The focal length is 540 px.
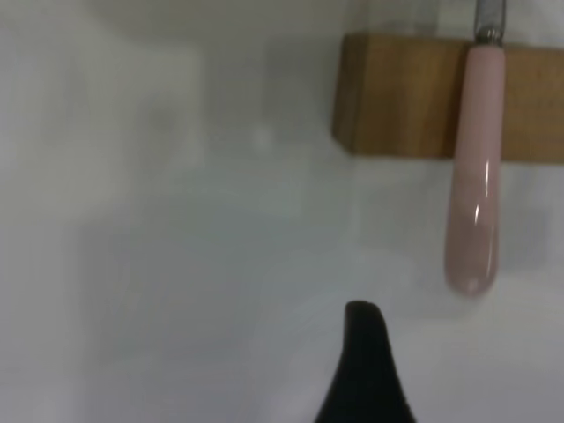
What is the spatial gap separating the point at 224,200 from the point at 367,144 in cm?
6.3

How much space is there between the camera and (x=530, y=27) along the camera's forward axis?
0.611ft

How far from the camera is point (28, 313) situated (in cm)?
19.5

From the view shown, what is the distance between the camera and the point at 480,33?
0.15 m

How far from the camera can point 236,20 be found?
0.576 feet

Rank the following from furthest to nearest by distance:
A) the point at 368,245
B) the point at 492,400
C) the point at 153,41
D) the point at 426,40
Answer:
the point at 492,400
the point at 368,245
the point at 153,41
the point at 426,40

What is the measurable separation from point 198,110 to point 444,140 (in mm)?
81

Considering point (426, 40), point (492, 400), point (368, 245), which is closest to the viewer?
point (426, 40)

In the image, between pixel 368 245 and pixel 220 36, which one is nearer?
pixel 220 36

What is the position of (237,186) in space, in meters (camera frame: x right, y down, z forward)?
(-0.018, -0.011, 0.191)

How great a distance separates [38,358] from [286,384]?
0.307 ft

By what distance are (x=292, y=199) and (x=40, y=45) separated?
0.313ft

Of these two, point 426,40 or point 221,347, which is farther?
point 221,347

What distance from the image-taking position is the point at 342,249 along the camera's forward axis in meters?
0.20

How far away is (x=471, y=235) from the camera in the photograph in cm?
13.4

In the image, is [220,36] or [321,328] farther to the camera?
[321,328]

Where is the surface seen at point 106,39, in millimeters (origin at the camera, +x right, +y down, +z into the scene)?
(-58, -57, 173)

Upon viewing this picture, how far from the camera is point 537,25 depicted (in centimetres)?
18.6

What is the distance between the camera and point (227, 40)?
6.96 inches

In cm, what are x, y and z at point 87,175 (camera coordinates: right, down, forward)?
(-6.8, -1.4, 18.4)

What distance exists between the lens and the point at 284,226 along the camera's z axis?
0.20m

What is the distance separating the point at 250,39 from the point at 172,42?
0.083 feet
